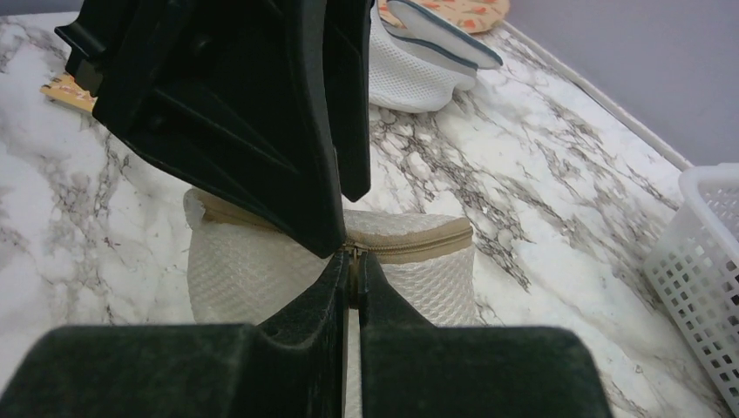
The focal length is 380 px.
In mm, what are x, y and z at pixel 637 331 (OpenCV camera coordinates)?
(233, 106, 329)

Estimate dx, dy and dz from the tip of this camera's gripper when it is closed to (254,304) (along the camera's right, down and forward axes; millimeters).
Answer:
(-45, 23, 17)

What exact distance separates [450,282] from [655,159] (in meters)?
0.48

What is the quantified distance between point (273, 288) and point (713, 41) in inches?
23.20

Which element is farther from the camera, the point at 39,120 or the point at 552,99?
the point at 552,99

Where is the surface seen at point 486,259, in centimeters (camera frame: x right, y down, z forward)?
(10.5, 4.5, 34.7)

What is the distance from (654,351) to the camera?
320 millimetres

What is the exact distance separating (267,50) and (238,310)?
0.11m

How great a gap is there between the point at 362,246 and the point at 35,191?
0.32 m

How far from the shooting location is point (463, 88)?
0.46 metres

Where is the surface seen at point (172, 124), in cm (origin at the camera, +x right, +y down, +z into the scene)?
(-6.3, -2.8, 12.0)

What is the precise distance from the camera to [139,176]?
338 millimetres

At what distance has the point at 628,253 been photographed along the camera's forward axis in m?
0.38

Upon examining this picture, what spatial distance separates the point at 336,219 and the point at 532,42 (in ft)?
2.13

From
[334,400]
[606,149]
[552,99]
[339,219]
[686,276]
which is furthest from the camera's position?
[552,99]

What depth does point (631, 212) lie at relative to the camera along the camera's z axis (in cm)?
42.2

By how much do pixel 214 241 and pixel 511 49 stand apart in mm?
598

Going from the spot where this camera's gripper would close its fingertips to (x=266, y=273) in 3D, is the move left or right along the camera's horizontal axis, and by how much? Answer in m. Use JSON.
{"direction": "left", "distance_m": 0.039}

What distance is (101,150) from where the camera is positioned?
34.8 cm

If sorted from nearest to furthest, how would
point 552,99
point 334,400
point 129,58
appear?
1. point 334,400
2. point 129,58
3. point 552,99

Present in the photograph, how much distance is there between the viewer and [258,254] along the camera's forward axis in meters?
0.16

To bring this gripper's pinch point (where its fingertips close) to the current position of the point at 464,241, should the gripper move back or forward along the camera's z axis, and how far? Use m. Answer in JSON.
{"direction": "forward", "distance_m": 0.022}

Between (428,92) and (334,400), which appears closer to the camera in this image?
(334,400)

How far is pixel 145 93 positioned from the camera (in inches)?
4.04

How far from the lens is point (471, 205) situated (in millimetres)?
386

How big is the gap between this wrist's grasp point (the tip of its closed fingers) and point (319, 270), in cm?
1.9
